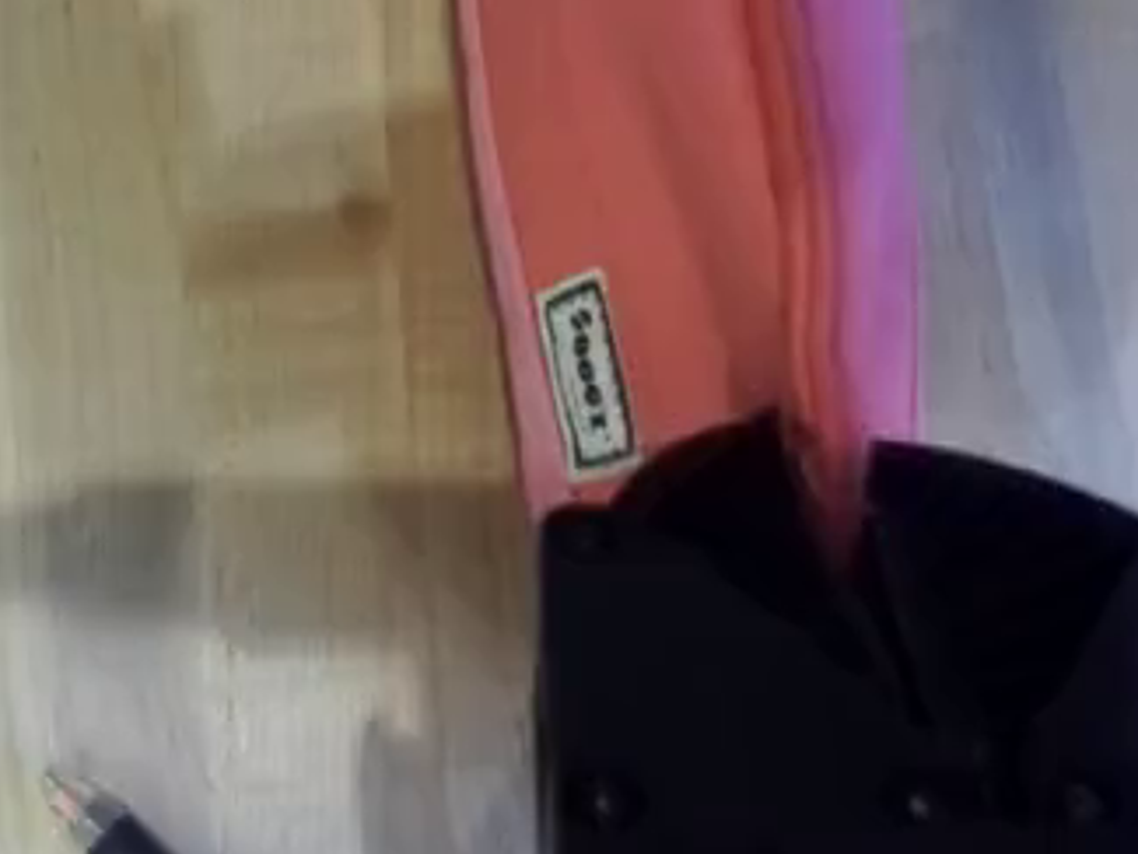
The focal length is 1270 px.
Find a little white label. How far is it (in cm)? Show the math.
Pixel: (576, 302)
Edges: (567, 280), (605, 472)
Size in the image = sqrt((605 - 567)^2 + (472 - 280)^2) = 196 px
True size: about 3.6 cm
Depth = focal length * true size / size in the image = 1270 * 3.6 / 196 = 23.3 cm
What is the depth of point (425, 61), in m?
0.288
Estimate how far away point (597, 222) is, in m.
0.227
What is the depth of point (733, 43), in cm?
20.4
